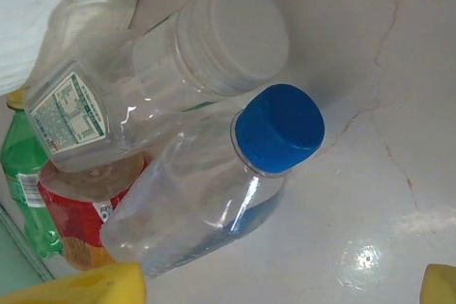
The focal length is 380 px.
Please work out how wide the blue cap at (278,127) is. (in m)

0.03 meters

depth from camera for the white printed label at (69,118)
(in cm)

18 centimeters

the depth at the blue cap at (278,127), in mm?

133 millimeters

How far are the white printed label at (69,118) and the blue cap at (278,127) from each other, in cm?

11 centimeters

